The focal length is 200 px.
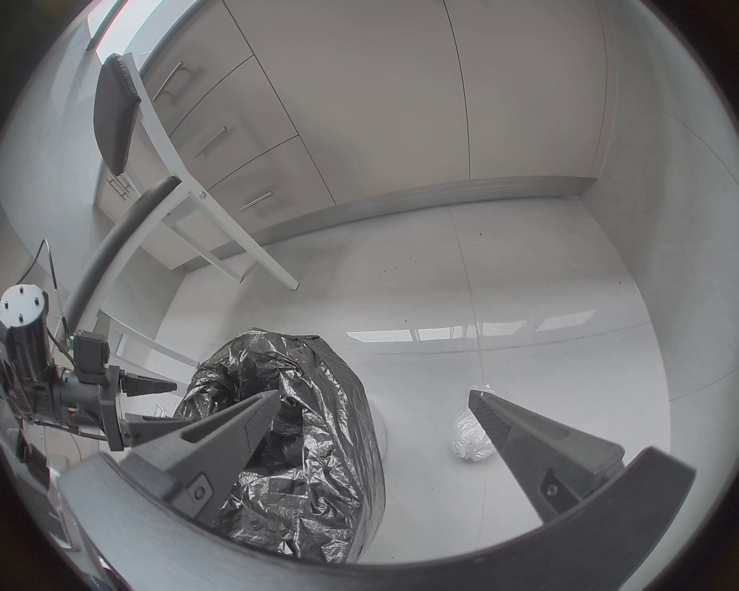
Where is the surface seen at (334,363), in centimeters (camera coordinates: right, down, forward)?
(-3.0, 5.8, 16.1)

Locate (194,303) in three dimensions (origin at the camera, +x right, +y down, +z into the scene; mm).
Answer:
(-877, 41, 793)

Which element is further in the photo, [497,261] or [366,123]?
[497,261]

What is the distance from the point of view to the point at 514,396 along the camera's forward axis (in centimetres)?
27.8

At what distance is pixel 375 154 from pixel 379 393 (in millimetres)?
533

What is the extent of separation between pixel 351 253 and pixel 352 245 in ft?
0.117

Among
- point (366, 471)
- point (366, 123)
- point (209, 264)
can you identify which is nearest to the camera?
point (366, 471)

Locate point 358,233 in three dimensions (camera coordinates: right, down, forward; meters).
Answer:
(-0.039, -0.201, 0.635)

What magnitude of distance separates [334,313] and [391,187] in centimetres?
36.6

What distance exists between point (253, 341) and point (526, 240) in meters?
0.608

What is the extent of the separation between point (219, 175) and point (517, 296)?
0.866 metres

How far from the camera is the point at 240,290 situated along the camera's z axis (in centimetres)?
69.4

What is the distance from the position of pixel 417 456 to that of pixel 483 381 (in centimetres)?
17.6

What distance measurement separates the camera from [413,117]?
336 mm

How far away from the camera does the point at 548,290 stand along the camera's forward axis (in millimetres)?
346

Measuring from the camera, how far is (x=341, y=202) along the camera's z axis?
1.807 ft

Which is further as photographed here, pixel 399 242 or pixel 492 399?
pixel 399 242

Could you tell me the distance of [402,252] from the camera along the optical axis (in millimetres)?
530

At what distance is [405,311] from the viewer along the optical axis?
0.435 metres

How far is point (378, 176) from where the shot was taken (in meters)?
0.472

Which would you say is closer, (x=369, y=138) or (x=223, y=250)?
(x=369, y=138)

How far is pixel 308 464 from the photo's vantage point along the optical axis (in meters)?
0.101

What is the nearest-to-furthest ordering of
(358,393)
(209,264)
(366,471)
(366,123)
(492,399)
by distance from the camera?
(492,399) → (366,471) → (358,393) → (366,123) → (209,264)
